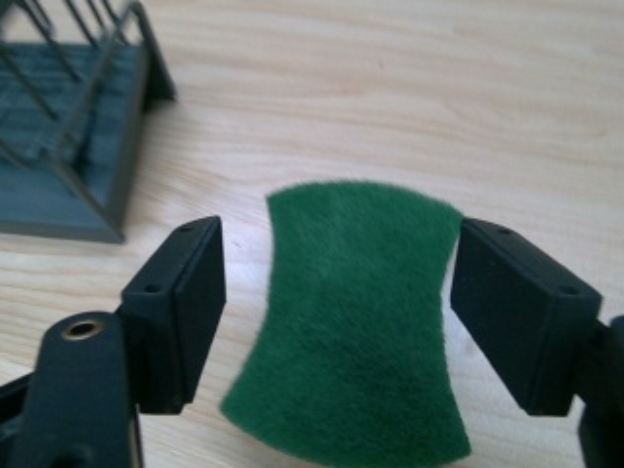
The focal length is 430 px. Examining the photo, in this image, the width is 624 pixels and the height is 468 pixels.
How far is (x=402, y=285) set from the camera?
14.3cm

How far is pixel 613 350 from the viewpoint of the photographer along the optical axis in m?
0.06

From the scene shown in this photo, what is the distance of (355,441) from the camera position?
125 mm

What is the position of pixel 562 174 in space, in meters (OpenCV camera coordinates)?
(0.115, -0.027, 0.196)

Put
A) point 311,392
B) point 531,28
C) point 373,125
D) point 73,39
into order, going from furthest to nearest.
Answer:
point 73,39 → point 531,28 → point 373,125 → point 311,392

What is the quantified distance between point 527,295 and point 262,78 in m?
0.20

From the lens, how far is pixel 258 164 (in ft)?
0.69

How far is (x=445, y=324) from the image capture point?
0.17 meters

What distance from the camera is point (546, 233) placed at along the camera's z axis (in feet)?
0.60

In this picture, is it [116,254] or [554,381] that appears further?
[116,254]

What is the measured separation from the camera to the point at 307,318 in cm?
14.1

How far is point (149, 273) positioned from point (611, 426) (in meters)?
0.08

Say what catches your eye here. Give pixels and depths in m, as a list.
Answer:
- sponge (357, 322): 0.138 m

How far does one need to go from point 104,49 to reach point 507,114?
7.44 inches

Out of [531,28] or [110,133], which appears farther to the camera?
[531,28]

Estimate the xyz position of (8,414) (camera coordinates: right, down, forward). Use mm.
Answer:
(-48, 28, 66)

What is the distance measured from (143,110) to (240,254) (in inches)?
4.37

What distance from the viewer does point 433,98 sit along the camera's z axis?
0.735 feet
